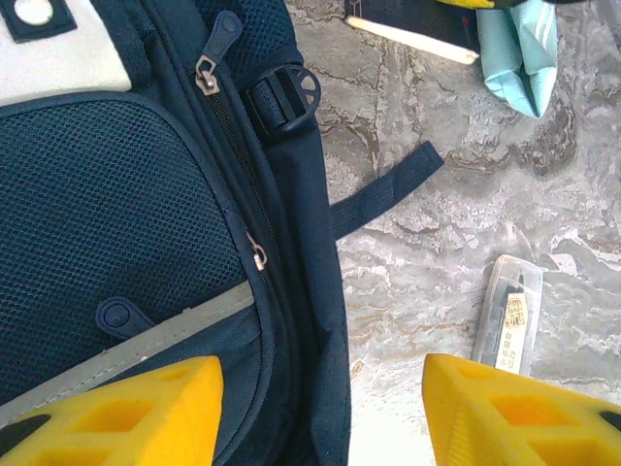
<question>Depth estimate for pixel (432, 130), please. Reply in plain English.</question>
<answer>Somewhere near 32.4 cm.</answer>
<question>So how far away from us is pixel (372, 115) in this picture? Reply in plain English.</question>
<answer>Pixel (372, 115) sits about 30.4 cm away.</answer>
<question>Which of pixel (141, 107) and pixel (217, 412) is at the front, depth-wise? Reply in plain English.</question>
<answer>Pretty sure it's pixel (217, 412).</answer>
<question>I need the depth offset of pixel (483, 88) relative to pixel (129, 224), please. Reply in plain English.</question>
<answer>20.5 cm, approximately.</answer>
